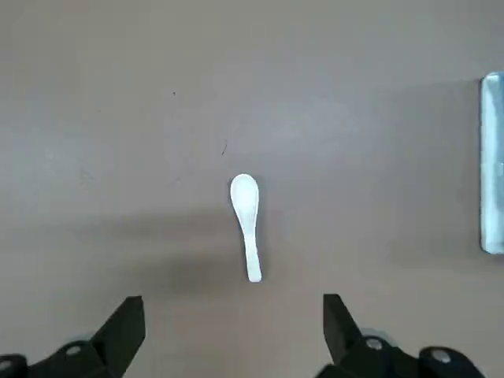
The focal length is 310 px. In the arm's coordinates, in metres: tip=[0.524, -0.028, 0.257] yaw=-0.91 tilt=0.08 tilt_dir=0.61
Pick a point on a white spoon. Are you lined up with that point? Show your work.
White spoon: pixel (244, 185)
Spot straight below the gripper: (246, 225)
Gap right in the image ≈ -0.002 m
Gap up in the image ≈ 0.052 m
Image right, in the arm's axes = (cos(yaw), sin(yaw)) = (cos(-0.91), sin(-0.91)) = (0.614, -0.790)
Image up, in the arm's axes = (-sin(yaw), cos(yaw)) = (0.790, 0.614)
Move = gap right · image right + gap up · image up = -0.002 · (0.614, -0.790) + 0.052 · (0.790, 0.614) = (0.040, 0.034) m
Goal = tip + move = (0.524, -0.028) + (0.040, 0.034) = (0.564, 0.006) m
Distance to move = √(0.040² + 0.034²) = 0.052 m
Lined up (within 0.02 m)? 0.052 ≥ 0.02, so no
